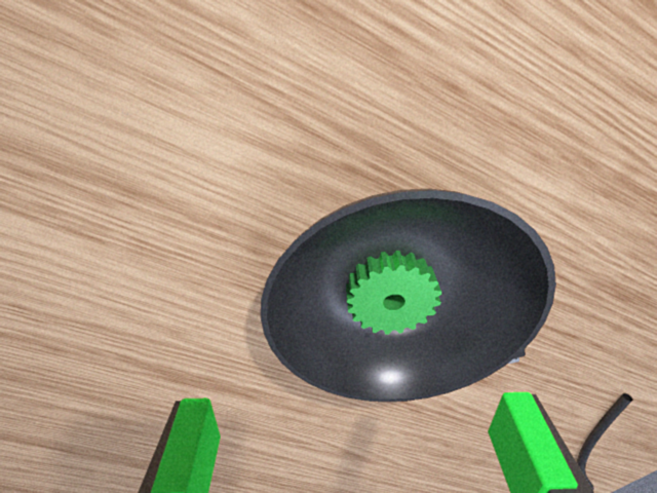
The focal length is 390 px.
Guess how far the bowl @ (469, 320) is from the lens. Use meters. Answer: It's about 0.211 meters away.
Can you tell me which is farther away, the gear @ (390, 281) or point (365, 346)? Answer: Point (365, 346), it's more distant.
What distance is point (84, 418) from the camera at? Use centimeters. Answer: 28.0 centimeters from the camera.
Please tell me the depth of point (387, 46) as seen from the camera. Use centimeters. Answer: Looks like 14.3 centimeters.
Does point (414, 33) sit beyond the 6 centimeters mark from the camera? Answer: Yes.
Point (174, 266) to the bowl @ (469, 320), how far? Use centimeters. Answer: About 15.8 centimeters.
